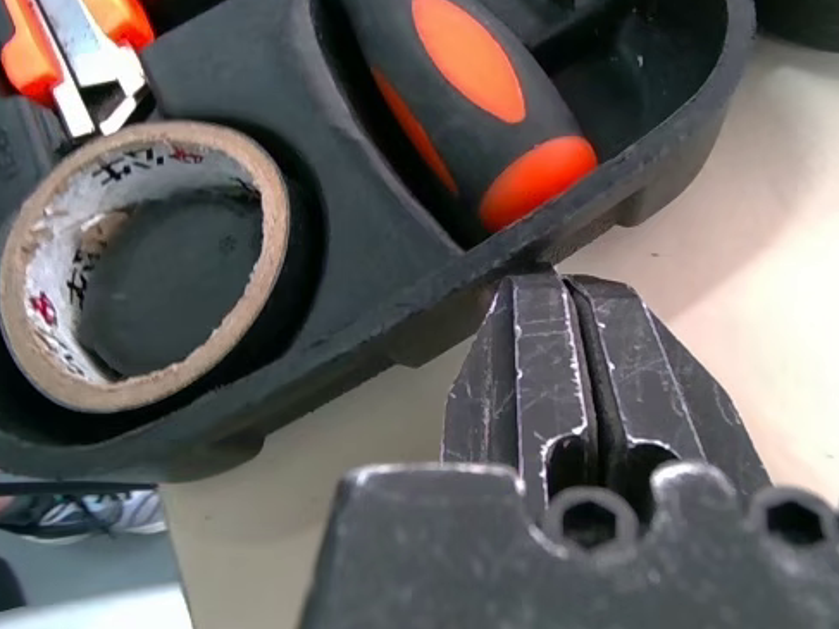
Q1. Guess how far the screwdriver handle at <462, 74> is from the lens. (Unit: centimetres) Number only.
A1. 11.3

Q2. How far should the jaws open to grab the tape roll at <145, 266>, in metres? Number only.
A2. 0.049

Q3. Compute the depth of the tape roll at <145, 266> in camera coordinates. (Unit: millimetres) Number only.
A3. 120

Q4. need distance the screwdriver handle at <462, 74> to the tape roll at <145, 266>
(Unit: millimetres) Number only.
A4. 65

